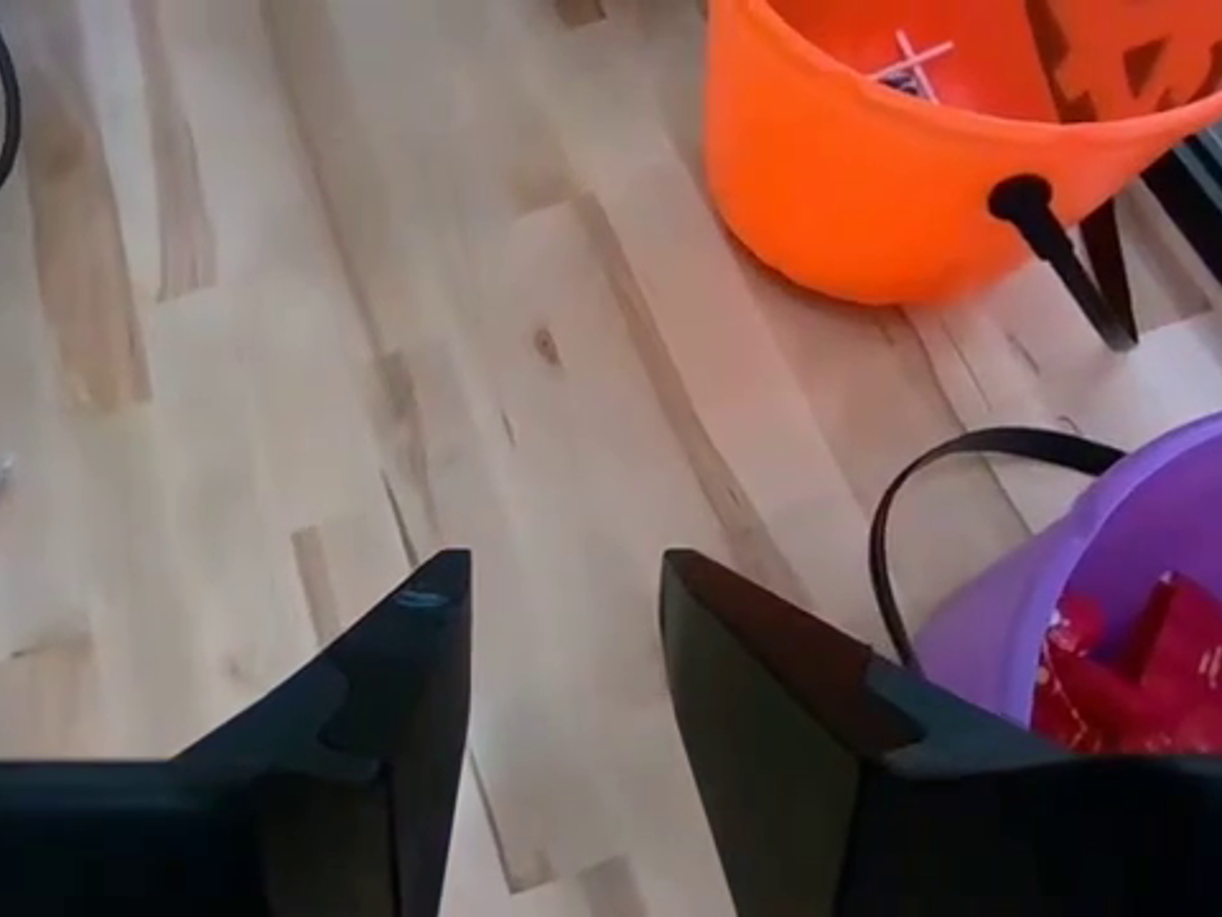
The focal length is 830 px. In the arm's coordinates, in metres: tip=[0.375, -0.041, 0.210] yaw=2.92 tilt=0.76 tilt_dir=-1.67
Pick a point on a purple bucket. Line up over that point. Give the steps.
Purple bucket: pixel (1190, 551)
Where the gripper would land: (602, 725)
Error right in the picture ~ 0.190 m
Error up in the picture ~ 0.049 m
Picture right, in the arm's axes = (cos(yaw), sin(yaw)) = (cos(2.92), sin(2.92)) = (-0.976, 0.220)
Picture up, in the arm's axes = (-sin(yaw), cos(yaw)) = (-0.220, -0.976)
Move = error right * picture right + error up * picture up = 0.190 * (-0.976, 0.220) + 0.049 * (-0.220, -0.976) = (-0.196, -0.006) m
Target = tip + move = (0.375, -0.041) + (-0.196, -0.006) = (0.179, -0.047) m
Distance to move = sqrt((-0.196)**2 + (-0.006)**2) = 0.196 m
Already lined up (within 0.02 m)? 0.196 >= 0.02, so no
